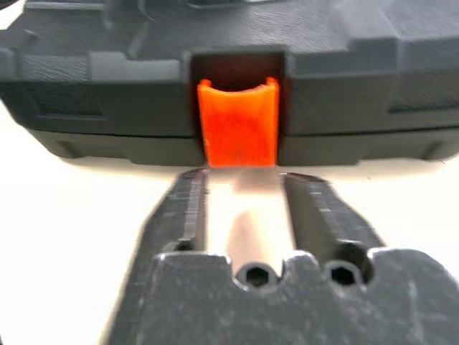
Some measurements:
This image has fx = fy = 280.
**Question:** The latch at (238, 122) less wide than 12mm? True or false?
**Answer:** False.

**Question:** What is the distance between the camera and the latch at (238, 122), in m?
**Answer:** 0.10m.

